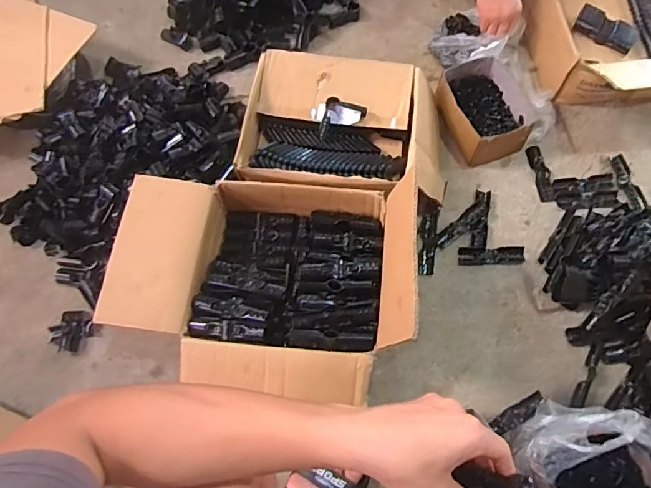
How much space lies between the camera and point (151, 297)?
0.754 metres

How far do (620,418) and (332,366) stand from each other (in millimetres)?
445

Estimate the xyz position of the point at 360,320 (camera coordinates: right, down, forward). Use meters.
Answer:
(0.055, 0.121, 0.732)

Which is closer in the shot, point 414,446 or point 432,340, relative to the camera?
point 414,446

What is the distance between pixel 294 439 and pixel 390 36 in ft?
3.398

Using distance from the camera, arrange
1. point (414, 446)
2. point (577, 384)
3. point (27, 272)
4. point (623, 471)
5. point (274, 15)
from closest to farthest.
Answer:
1. point (414, 446)
2. point (623, 471)
3. point (577, 384)
4. point (27, 272)
5. point (274, 15)

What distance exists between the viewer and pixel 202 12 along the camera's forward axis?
3.645 ft

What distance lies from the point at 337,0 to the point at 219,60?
33.5cm

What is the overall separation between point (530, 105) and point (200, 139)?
0.699 meters

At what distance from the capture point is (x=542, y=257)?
89.5 cm

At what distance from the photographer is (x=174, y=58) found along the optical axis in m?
1.115

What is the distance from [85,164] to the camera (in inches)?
36.61

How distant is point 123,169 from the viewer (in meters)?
0.930

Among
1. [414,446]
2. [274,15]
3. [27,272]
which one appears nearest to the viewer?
[414,446]

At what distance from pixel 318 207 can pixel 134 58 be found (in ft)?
2.000

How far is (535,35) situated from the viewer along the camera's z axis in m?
1.055

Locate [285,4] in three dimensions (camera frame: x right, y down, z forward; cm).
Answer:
(-9.2, -56.0, 108.4)

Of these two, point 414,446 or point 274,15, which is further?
point 274,15

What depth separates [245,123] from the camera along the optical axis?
89.1 cm

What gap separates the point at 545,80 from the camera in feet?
3.475

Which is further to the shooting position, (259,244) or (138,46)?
(138,46)

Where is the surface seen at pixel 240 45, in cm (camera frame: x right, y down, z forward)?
(-20.1, -47.1, 110.5)

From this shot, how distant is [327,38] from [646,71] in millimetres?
692
